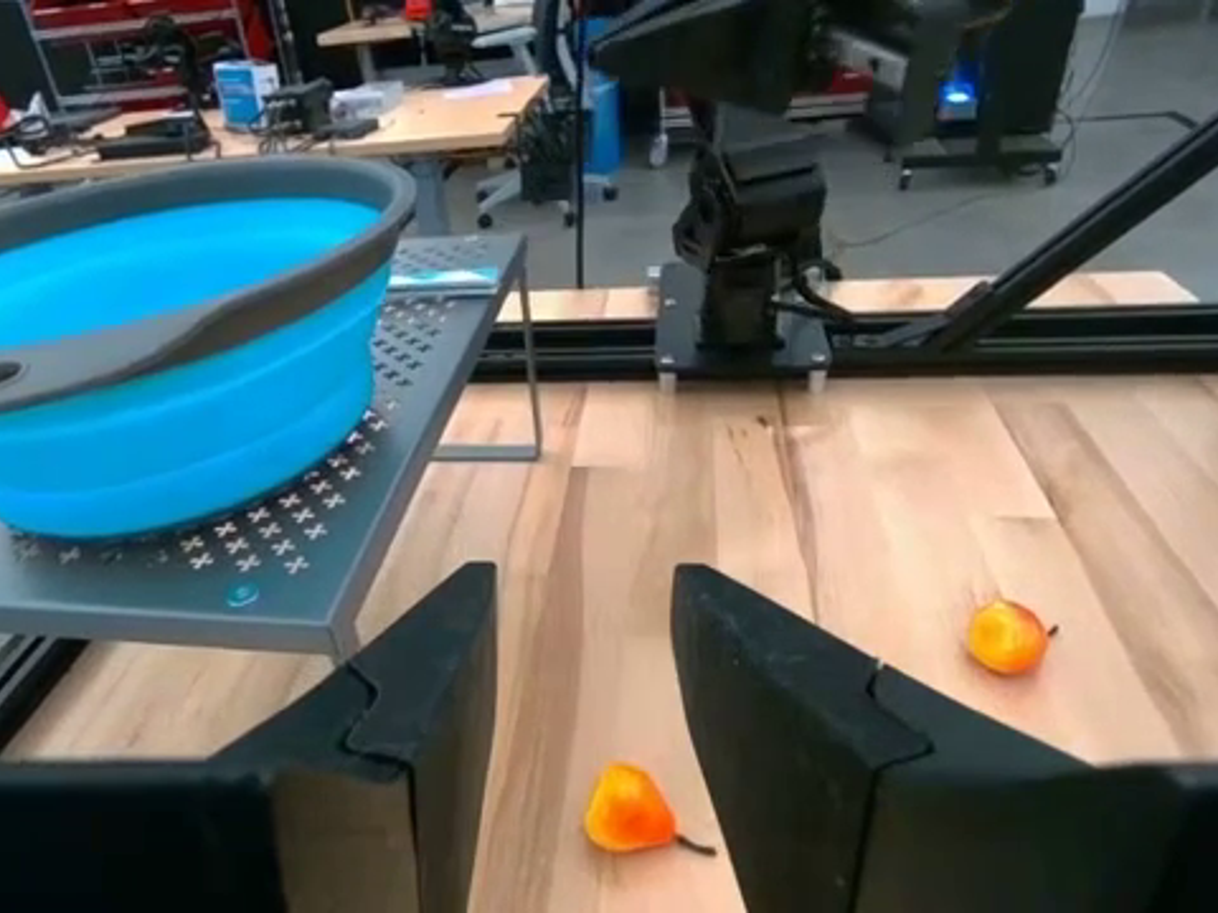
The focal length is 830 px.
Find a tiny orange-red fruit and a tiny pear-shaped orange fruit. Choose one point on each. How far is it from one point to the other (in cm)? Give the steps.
Tiny orange-red fruit: at (1006, 642), depth ≈ 36.1 cm
Tiny pear-shaped orange fruit: at (628, 815), depth ≈ 31.0 cm
Offset in the image plane ≈ 18.3 cm
Depth offset = 36.1 - 31.0 = 5.1 cm
Total distance = √(offset in the image plane² + depth offset²) = √(18.3² + 5.1²) = 19.0 cm
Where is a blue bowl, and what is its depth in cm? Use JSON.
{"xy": [115, 351], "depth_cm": 18.4}
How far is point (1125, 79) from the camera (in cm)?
377.8
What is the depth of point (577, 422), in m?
0.594
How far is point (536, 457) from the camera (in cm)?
56.1
